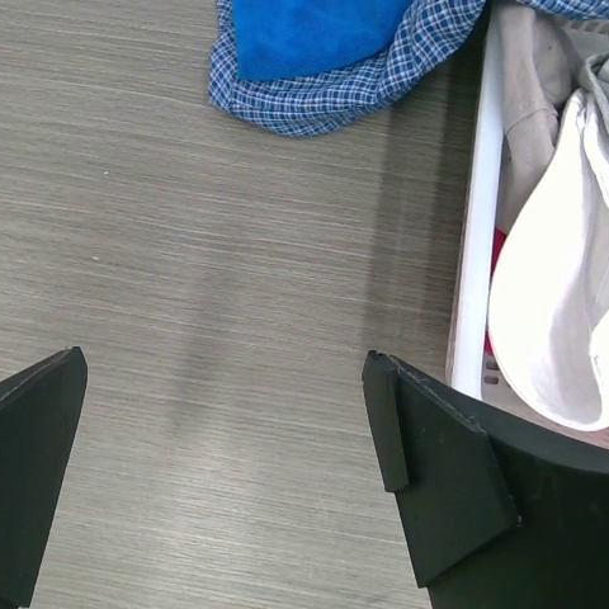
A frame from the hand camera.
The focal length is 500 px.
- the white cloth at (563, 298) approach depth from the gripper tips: 3.3 inches
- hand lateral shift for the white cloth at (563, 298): 6.8 inches right
